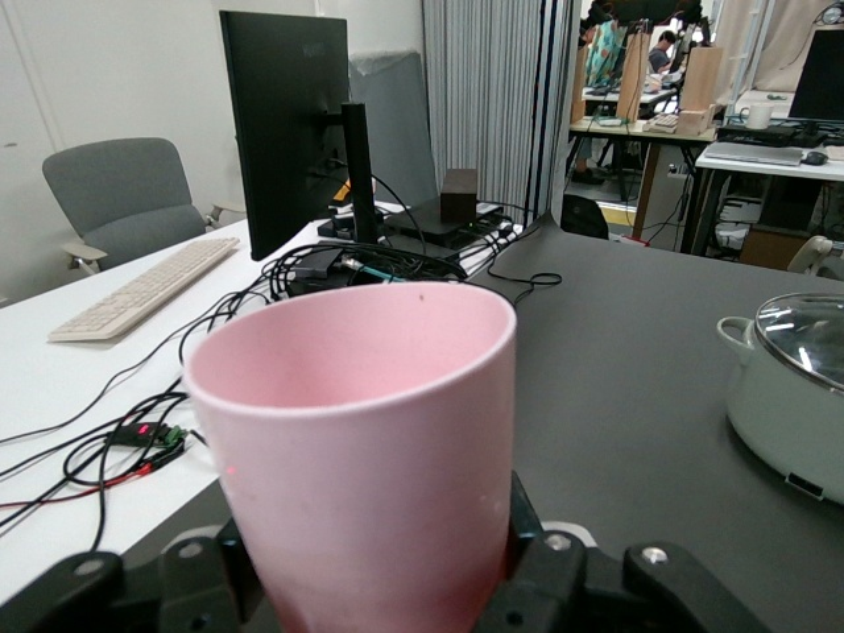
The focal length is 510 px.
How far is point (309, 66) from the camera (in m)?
0.835
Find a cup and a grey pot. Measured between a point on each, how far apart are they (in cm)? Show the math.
Cup: pixel (361, 435), depth: about 7.8 cm
Grey pot: pixel (799, 389), depth: about 49.7 cm
Gap across the image: about 38.0 cm
Depth gap = 49.7 - 7.8 = 41.9 cm
Straight-line distance = sqrt(gap across the image^2 + depth gap^2) = sqrt(38.0^2 + 41.9^2) = 56.6 cm
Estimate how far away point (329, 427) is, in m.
0.077
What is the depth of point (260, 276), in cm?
103.1
